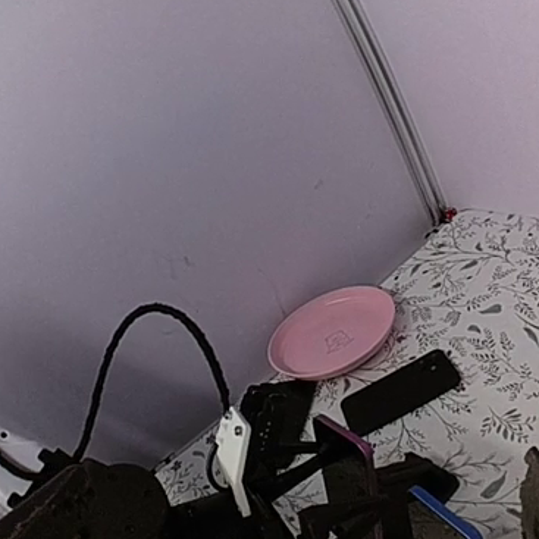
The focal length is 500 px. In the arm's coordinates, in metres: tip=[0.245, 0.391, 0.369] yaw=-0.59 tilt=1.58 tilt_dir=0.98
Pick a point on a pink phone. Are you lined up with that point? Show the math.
Pink phone: at (348, 470)
Going straight down, the gripper lands: below the picture
Gap right in the picture ≈ -0.078 m
Gap up in the picture ≈ 0.203 m
Picture right, in the arm's axes = (cos(yaw), sin(yaw)) = (cos(-0.59), sin(-0.59)) = (0.831, -0.556)
Picture up, in the arm's axes = (-sin(yaw), cos(yaw)) = (0.556, 0.831)
Move = gap right × picture right + gap up × picture up = -0.078 × (0.831, -0.556) + 0.203 × (0.556, 0.831) = (0.048, 0.212) m
Target = tip + move = (0.245, 0.391) + (0.048, 0.212) = (0.293, 0.603) m
Length of the move = √(0.048² + 0.212²) = 0.217 m
Lined up (within 0.02 m)? 0.217 ≥ 0.02, so no
